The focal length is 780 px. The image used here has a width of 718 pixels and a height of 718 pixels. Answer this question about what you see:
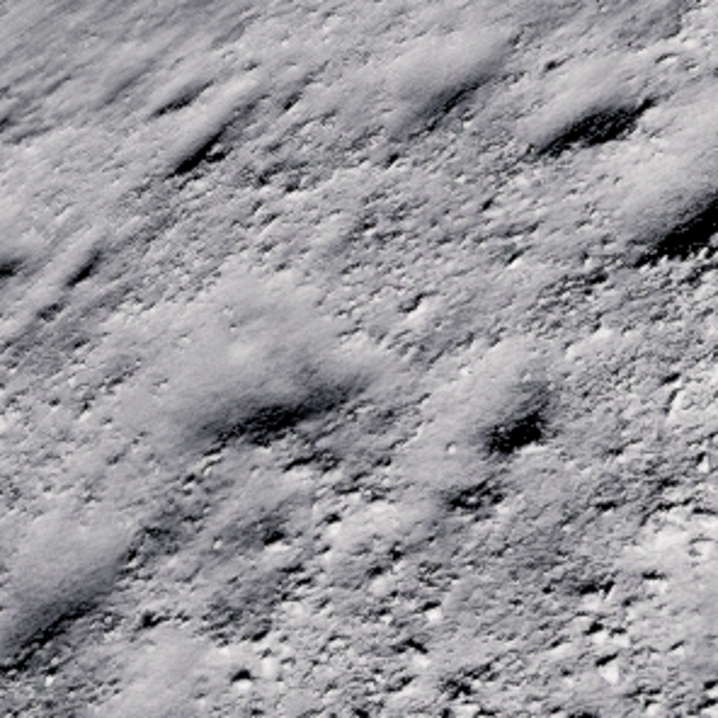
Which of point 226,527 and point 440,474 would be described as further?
point 226,527

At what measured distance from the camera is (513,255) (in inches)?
171

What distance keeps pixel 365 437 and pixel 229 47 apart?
4948 millimetres

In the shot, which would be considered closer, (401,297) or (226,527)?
(226,527)

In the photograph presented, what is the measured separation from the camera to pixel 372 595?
11.3 ft

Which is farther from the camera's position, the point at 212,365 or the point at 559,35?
the point at 559,35

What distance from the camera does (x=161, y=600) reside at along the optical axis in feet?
12.9

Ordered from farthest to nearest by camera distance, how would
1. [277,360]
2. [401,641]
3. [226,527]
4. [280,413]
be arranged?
1. [277,360]
2. [280,413]
3. [226,527]
4. [401,641]

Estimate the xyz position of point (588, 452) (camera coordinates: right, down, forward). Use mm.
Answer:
(1003, 424, 3419)

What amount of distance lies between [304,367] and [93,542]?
1.61 meters

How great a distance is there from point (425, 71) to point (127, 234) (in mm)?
2627

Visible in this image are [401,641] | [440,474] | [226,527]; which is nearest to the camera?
[401,641]

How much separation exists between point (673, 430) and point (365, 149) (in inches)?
123

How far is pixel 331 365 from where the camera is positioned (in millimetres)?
4451

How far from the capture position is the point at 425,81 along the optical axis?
5.73 meters

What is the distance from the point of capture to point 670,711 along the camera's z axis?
268cm

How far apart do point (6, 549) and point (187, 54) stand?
5.20 m

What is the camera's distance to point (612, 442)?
340 cm

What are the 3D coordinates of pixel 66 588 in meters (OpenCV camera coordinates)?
(-1.68, 1.32, 4.28)

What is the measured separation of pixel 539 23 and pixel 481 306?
245 cm

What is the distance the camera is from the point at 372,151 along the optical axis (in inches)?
217

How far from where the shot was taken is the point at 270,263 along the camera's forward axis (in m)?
5.29

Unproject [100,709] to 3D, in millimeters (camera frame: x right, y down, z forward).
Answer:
(-1285, 1747, 3663)
